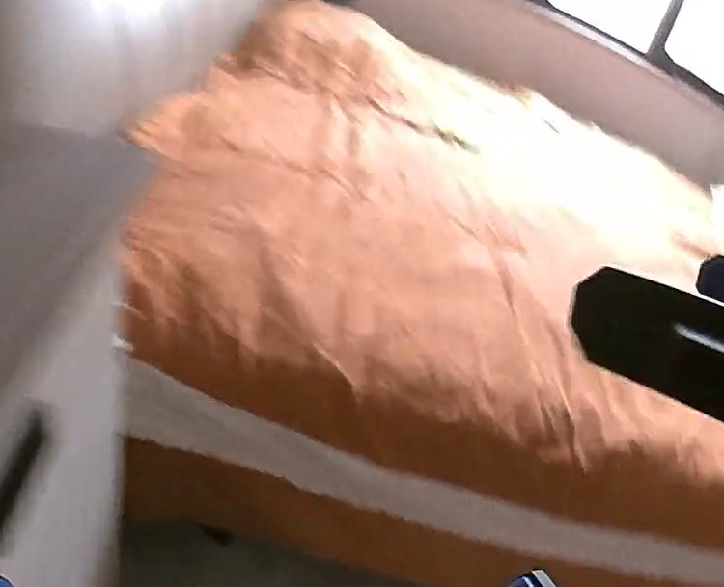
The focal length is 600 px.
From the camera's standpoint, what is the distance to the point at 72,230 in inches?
9.15

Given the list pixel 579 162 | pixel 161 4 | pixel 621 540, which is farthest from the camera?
pixel 579 162

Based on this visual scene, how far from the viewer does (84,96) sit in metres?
0.626

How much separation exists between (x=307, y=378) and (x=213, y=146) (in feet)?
1.521

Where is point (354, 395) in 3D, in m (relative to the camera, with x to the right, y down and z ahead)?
(-0.007, 0.108, 0.630)

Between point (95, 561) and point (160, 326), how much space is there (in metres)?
0.252

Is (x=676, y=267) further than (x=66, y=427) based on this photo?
Yes

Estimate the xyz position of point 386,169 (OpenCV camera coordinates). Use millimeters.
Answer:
(48, -221, 1044)

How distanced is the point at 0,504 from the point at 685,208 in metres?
1.968

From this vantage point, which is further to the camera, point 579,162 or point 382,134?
point 579,162

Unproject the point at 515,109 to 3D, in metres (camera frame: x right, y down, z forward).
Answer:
(0.483, -0.581, 1.755)

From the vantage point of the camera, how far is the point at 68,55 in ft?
1.879

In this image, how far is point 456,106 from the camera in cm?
154.0

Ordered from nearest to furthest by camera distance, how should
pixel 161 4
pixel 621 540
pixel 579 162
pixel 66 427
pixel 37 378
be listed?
pixel 37 378 → pixel 66 427 → pixel 621 540 → pixel 161 4 → pixel 579 162

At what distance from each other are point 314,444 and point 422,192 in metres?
0.540

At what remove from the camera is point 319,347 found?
638mm

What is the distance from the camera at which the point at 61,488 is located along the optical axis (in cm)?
30.6

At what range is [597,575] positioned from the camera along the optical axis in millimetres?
772

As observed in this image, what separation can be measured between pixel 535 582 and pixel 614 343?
4.7 cm

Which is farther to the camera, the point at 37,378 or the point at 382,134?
the point at 382,134

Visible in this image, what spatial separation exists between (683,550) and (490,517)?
0.338 m

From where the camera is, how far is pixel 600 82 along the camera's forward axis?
215.1 centimetres

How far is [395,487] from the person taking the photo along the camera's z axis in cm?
66.5
